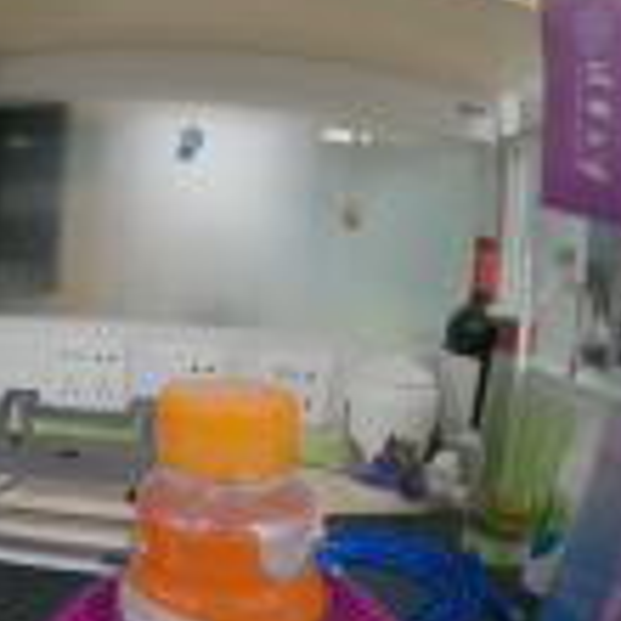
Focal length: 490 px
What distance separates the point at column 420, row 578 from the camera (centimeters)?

Approximately 34.7 centimeters.

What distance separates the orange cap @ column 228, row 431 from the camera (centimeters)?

Approximately 9.1 centimeters.

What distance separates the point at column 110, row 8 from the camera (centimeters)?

Approximately 37.8 centimeters.

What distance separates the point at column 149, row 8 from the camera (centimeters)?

Approximately 38.8 centimeters.

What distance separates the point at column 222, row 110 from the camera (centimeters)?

Approximately 52.4 centimeters.

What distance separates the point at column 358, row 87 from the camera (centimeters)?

Approximately 54.0 centimeters.

